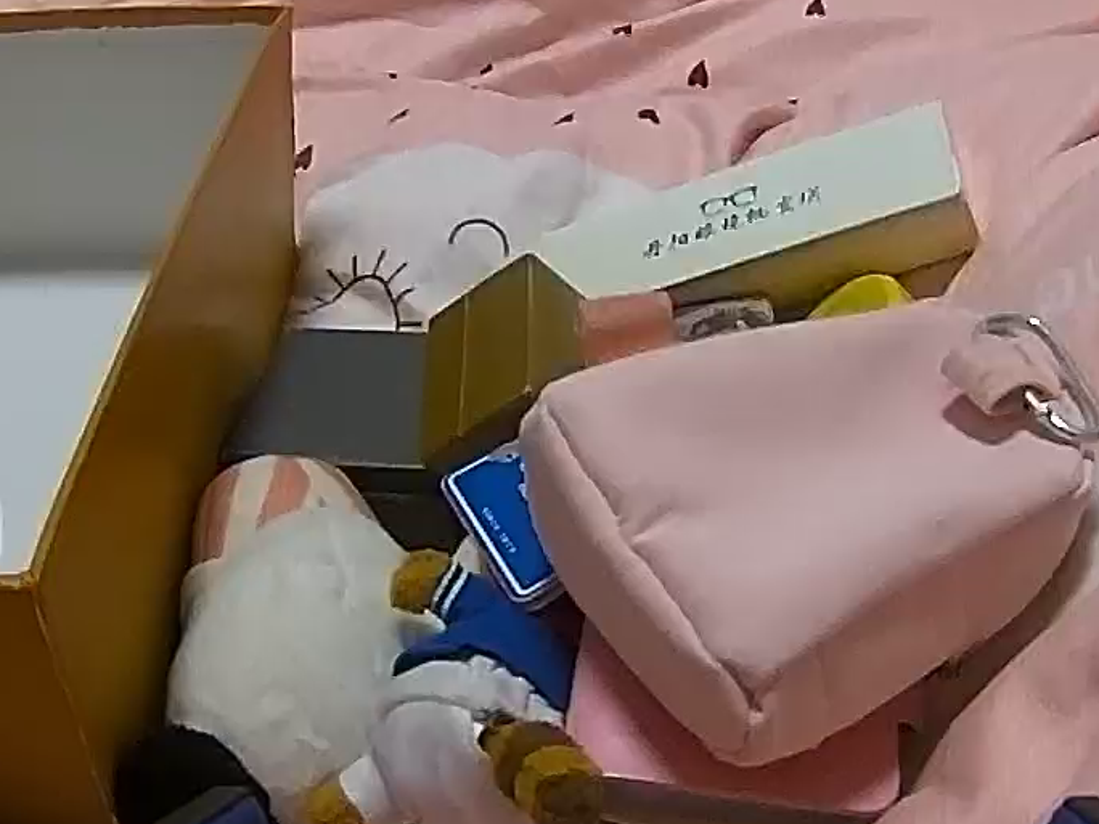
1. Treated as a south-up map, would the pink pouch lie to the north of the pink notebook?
no
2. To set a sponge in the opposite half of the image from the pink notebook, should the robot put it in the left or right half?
left
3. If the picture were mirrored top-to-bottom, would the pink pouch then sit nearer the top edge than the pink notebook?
no
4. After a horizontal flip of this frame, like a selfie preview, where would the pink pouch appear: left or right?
left
